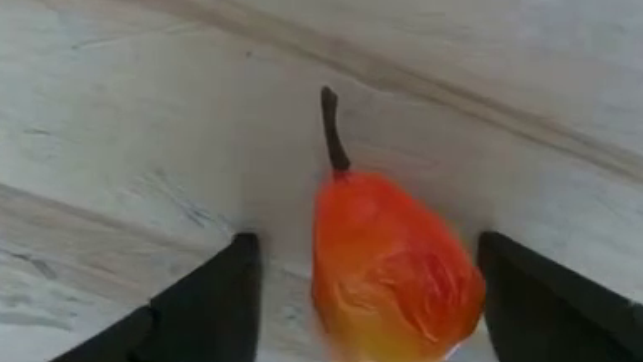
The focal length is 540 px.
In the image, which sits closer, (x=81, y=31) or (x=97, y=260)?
(x=81, y=31)

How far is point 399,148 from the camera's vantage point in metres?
0.099

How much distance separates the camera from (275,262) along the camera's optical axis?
4.31 inches

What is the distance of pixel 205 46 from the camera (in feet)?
0.297

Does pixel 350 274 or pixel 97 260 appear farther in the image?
pixel 97 260

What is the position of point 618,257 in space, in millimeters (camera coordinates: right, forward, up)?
(59, 109, -15)

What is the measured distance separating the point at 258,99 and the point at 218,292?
3.4cm

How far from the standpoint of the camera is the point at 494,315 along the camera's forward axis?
3.81 inches

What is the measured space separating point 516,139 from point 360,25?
35mm

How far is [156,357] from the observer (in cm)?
6.1

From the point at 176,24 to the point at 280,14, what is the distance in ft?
0.057

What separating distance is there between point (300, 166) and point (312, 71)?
1.8 centimetres

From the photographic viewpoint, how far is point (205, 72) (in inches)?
3.64

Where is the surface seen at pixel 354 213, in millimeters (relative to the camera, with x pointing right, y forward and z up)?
(5, 90, -5)

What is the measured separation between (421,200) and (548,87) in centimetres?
3.0

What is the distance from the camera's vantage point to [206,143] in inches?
3.87

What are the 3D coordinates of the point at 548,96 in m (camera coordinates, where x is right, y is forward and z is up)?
(0.040, 0.094, 0.015)

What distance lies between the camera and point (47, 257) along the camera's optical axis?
109 mm

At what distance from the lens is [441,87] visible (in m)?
0.094
